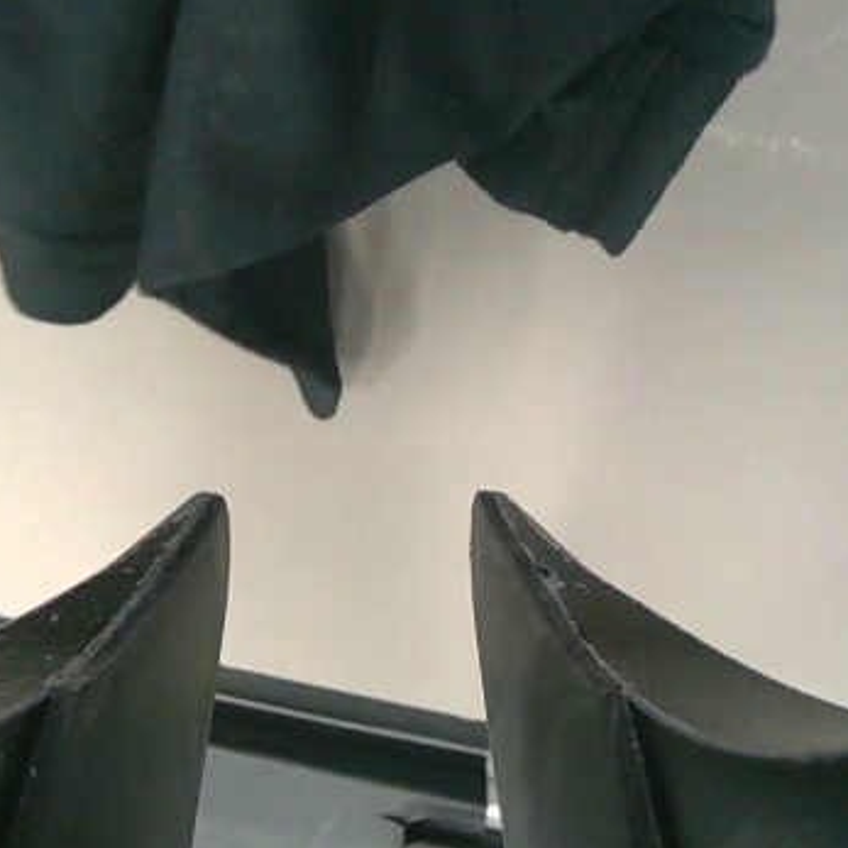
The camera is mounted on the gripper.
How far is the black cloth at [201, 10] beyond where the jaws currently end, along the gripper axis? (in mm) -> approximately 38 mm
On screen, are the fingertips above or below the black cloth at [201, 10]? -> below
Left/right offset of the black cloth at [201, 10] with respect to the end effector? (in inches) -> left: 0.7 in
